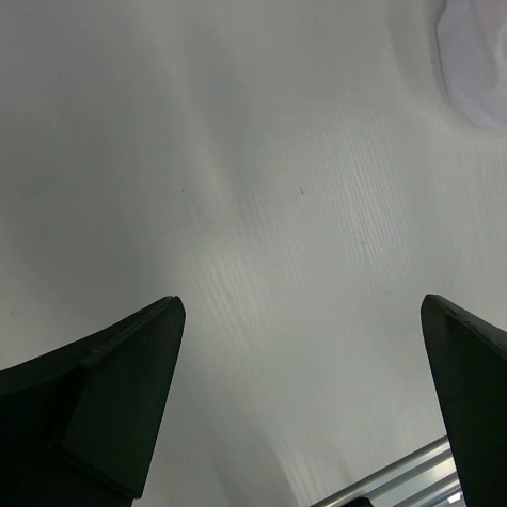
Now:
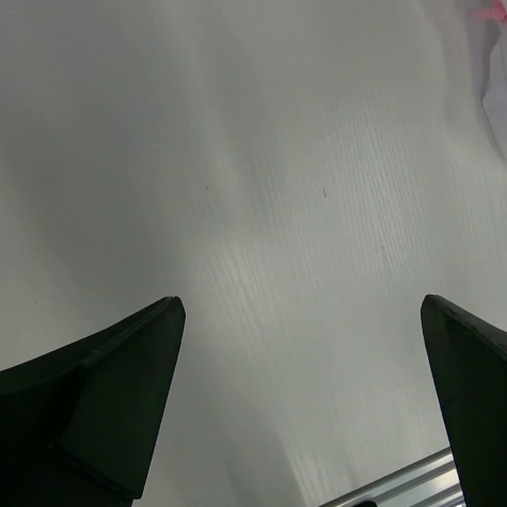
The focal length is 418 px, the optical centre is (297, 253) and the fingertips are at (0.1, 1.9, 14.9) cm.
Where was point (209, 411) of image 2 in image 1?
[197, 415]
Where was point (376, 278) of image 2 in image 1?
[357, 274]
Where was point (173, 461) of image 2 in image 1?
[163, 467]
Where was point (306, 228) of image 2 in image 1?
[285, 227]
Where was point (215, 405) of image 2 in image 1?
[202, 408]
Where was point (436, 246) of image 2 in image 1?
[416, 238]
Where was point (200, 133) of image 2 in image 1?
[178, 138]
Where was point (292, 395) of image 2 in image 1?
[280, 395]
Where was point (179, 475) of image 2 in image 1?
[170, 481]
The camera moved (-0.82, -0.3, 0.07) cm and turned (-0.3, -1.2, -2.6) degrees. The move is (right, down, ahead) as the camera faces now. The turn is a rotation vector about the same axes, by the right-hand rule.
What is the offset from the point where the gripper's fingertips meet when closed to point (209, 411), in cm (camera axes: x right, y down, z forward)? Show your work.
In image 1: (197, 415)
Lens distortion: small
Corrected for the turn = (197, 415) rotated by (0.3, 1.2, 2.6) degrees = (199, 407)
Disparity in x = 199 - 209 = -10 px
Pixels from centre = 199 - 297 = -98 px
Depth = (focal length * move right - pixels from centre * move ahead) / disparity = (418 * (-0.82) - (-98) * 0.07) / (-10) = (-342.76 - (-6.86)) / (-10) = -335.9 / (-10) = 33.6 cm
Right of the camera = (x - centre x) * depth / focal length = (209 - 297) * 33.6 / 418 = -7.1 cm
Down from the camera = (y - centre y) * depth / focal length = (411 - 253) * 33.6 / 418 = 12.7 cm
From the fingertips = (right, down, depth) - fingertips = (-7.1, 12.7, 33.6) - (0.1, 1.9, 14.9) = (-7.2, 10.8, 18.7) cm
Between the fingers? no
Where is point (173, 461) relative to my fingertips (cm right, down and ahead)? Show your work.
In image 1: (163, 467)
Lens distortion: small
Corrected for the turn = (163, 467) rotated by (0.3, 1.2, 2.6) degrees = (164, 457)
Disparity in x = 164 - 173 = -9 px, too small to triangulate
Estimated depth ≈ 32.8 cm
Right of the camera ≈ -9.9 cm
Down from the camera ≈ 16.5 cm
From the fingertips = (right, down, depth) - fingertips = (-9.9, 16.5, 32.8) - (0.1, 1.9, 14.9) = (-10.0, 14.6, 17.9) cm
Between the fingers? no
